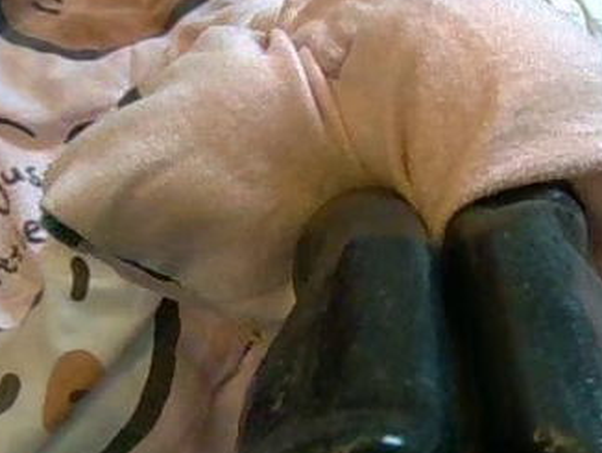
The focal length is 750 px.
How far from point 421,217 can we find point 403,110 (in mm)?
17

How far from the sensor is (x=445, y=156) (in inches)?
3.27

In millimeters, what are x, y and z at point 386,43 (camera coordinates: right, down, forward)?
(11, -23, 97)

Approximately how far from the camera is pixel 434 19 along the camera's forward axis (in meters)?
0.09

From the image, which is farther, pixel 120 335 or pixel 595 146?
pixel 120 335

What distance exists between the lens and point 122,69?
43.2 centimetres

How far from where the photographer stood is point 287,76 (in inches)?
4.13

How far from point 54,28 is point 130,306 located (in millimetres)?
241

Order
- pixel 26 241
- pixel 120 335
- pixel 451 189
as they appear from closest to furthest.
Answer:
pixel 451 189, pixel 120 335, pixel 26 241

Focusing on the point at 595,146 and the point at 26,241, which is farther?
the point at 26,241

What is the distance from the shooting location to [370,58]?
0.10m

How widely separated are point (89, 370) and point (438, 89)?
0.695ft

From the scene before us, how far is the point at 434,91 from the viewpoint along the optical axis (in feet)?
0.29

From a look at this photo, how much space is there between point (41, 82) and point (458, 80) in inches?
15.00

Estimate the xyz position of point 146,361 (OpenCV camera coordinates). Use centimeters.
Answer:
(-5.5, 4.9, 27.5)

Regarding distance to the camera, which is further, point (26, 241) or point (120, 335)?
point (26, 241)

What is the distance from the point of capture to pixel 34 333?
277 mm

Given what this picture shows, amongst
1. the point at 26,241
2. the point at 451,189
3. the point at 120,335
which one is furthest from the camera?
the point at 26,241

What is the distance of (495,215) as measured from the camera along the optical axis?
73 millimetres

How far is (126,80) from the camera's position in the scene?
0.43 meters

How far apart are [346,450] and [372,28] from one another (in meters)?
0.06

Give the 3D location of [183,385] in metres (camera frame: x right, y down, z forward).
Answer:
(-0.043, 0.060, 0.283)
